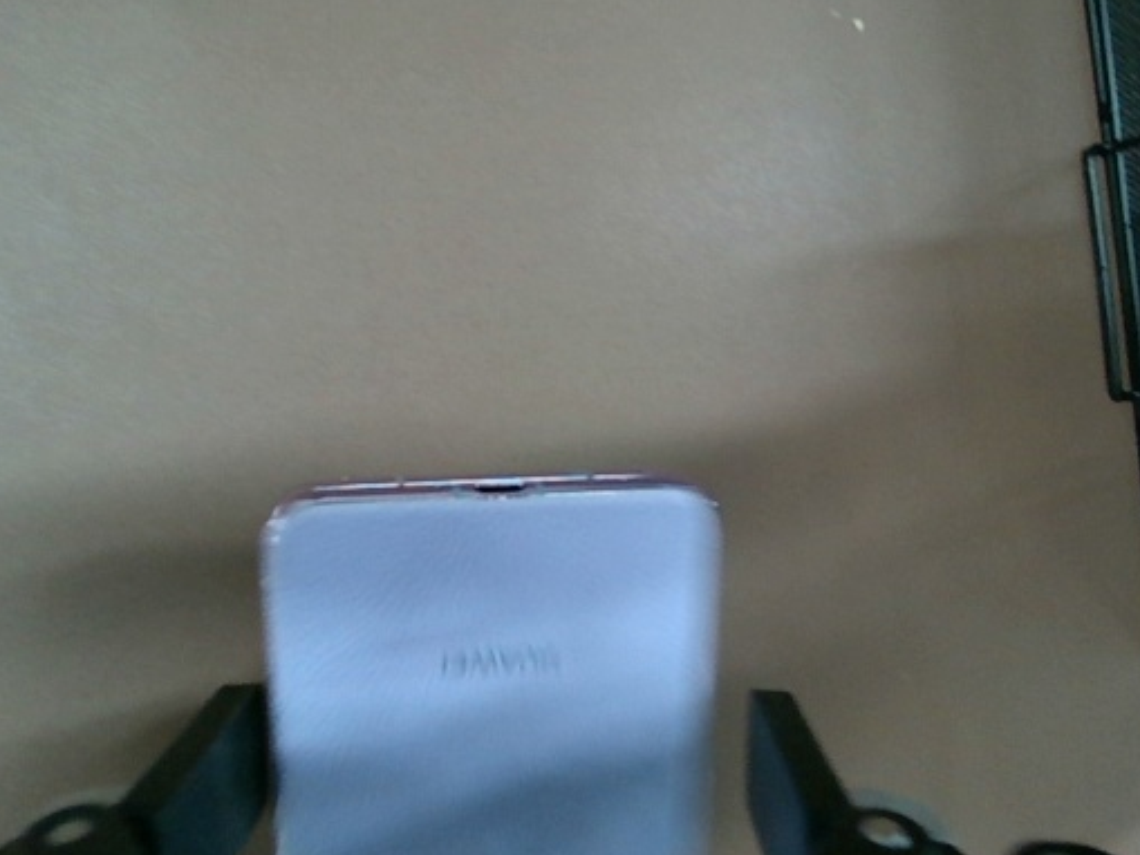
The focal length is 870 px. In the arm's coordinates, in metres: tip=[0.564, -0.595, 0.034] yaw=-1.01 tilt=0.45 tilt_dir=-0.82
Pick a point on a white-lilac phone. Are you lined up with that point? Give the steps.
White-lilac phone: at (487, 670)
Spot straight below the gripper: (507, 713)
Gap right in the picture ≈ -0.012 m
Gap up in the picture ≈ 0.017 m
Picture right, in the arm's axes = (cos(yaw), sin(yaw)) = (cos(-1.01), sin(-1.01)) = (0.532, -0.847)
Picture up, in the arm's axes = (-sin(yaw), cos(yaw)) = (0.847, 0.532)
Move = gap right × picture right + gap up × picture up = -0.012 × (0.532, -0.847) + 0.017 × (0.847, 0.532) = (0.008, 0.019) m
Goal = tip + move = (0.564, -0.595) + (0.008, 0.019) = (0.572, -0.576) m
Length of the move = √(0.008² + 0.019²) = 0.021 m
Lined up (within 0.02 m)? 0.021 ≥ 0.02, so no
